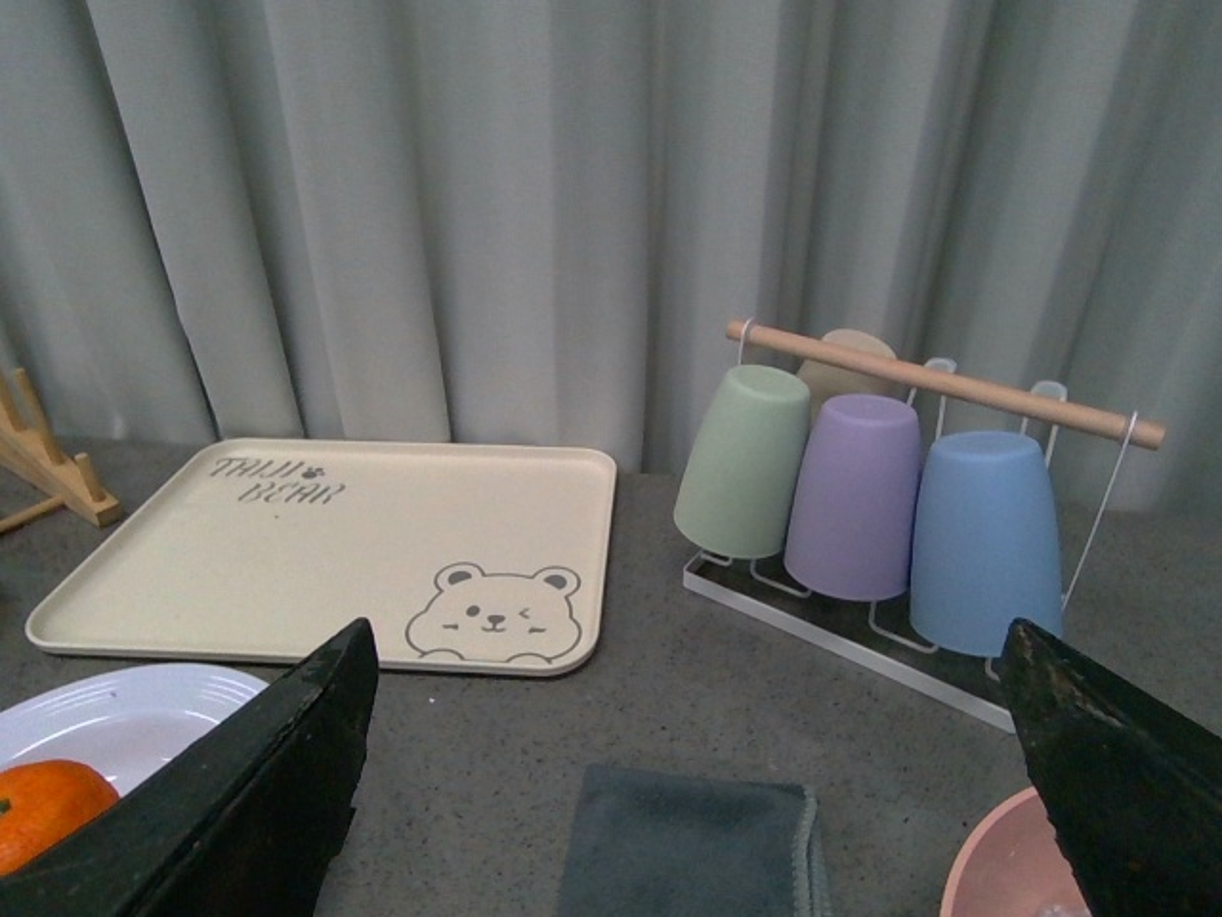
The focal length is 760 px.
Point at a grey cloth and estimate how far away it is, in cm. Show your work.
Location: (663, 845)
Edge pixels: (569, 841), (820, 841)
Size in the image = 820 − 569 = 251 px
True size ≈ 12.0 cm
Depth = focal length × true size / size in the image = 760 × 12.0 / 251 = 36.3 cm
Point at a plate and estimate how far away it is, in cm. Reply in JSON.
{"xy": [125, 721], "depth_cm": 41.7}
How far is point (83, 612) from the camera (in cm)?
52.3
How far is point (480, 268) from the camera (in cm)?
61.7
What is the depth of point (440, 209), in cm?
60.1
